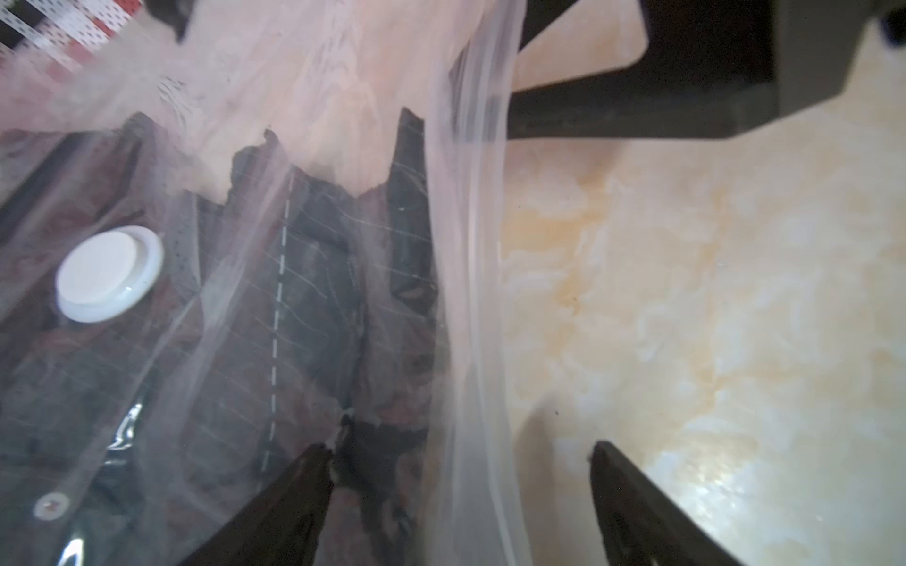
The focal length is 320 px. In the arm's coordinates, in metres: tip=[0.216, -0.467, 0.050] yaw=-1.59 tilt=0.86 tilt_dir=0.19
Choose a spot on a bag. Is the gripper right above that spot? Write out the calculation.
Bag: at (297, 140)
Where the gripper would land: (478, 445)
Gap right in the picture ≈ -0.107 m
Gap up in the picture ≈ 0.158 m
Picture right, in the arm's axes = (cos(yaw), sin(yaw)) = (cos(-1.59), sin(-1.59)) = (-0.019, -1.000)
Picture up, in the arm's axes = (-sin(yaw), cos(yaw)) = (1.000, -0.019)
Move = gap right × picture right + gap up × picture up = -0.107 × (-0.019, -1.000) + 0.158 × (1.000, -0.019) = (0.160, 0.104) m
Goal = tip + move = (0.216, -0.467) + (0.160, 0.104) = (0.376, -0.363) m
Length of the move = √(0.160² + 0.104²) = 0.191 m
Lined up (within 0.02 m)? 0.191 ≥ 0.02, so no
